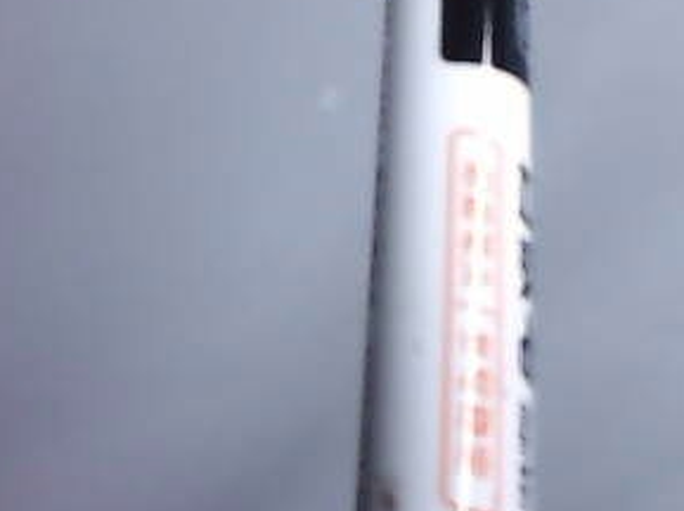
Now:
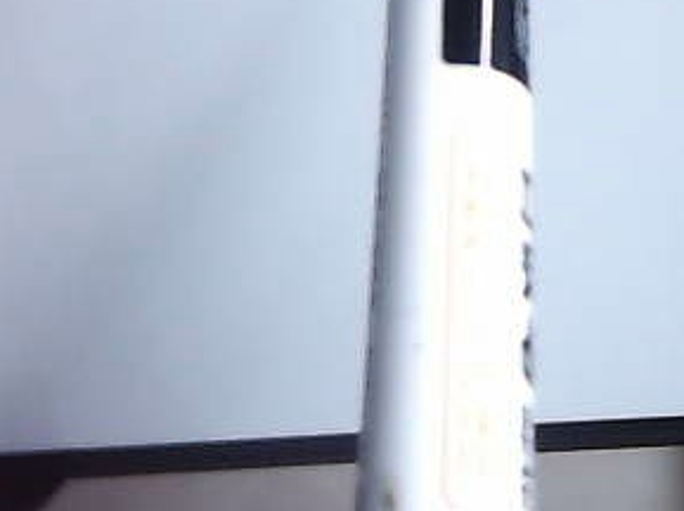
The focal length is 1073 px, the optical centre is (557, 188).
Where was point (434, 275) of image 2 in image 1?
moved
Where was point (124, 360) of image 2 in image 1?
out of view
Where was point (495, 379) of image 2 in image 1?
moved
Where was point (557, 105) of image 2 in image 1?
out of view
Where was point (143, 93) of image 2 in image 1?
out of view
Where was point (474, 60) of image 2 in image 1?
moved
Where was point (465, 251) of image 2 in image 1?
moved
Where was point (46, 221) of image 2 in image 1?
out of view
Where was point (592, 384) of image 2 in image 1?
out of view
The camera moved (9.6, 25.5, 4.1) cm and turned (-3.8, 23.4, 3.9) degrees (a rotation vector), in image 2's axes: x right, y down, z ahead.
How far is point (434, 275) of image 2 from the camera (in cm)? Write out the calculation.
In image 1: it moved, so can't triangulate
Depth ≈ 8.2 cm
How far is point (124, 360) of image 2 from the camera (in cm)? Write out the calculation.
In image 1: out of view, so can't triangulate
Depth ≈ 45.1 cm
